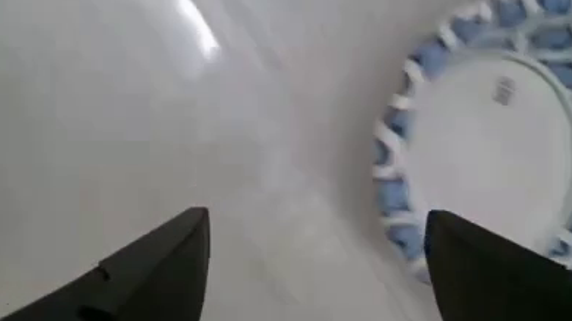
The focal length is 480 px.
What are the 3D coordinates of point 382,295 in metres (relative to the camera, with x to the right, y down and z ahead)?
(0.058, 0.082, 0.291)

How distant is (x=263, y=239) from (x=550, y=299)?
21.0 centimetres

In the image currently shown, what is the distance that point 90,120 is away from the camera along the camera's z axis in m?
0.24

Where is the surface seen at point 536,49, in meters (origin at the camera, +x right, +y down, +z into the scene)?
(0.151, -0.068, 0.290)

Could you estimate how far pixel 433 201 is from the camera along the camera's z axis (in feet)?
0.95

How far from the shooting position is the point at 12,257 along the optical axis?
23.9 centimetres

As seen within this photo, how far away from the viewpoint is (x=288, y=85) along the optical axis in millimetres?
264

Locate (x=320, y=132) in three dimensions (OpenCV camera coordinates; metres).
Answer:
(0.019, -0.016, 0.271)

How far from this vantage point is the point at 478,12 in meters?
0.26

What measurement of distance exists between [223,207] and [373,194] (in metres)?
0.09

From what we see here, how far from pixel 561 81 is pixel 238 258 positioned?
22.4 cm

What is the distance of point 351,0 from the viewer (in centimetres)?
26.7

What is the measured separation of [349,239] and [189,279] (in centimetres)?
20.2

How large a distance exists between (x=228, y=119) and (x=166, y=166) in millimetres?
42

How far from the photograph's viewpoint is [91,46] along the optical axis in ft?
0.78

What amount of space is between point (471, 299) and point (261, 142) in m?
0.19

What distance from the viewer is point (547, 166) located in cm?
30.7

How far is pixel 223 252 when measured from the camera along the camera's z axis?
26.5 centimetres
